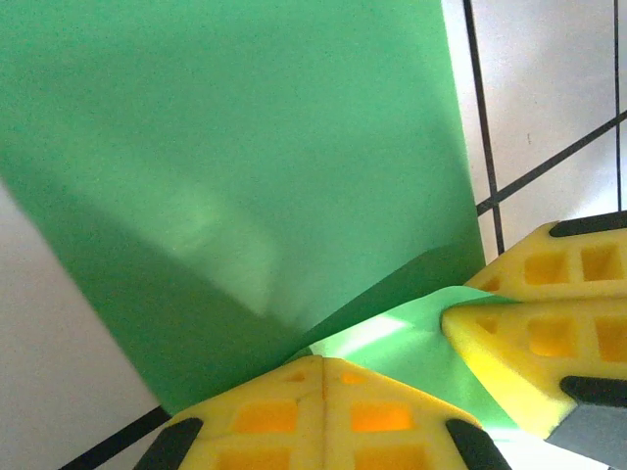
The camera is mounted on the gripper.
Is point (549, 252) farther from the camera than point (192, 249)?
yes
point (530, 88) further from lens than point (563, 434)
yes
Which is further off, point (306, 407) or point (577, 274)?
point (577, 274)
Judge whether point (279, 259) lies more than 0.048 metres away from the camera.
yes
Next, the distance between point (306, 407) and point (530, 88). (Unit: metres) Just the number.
0.128
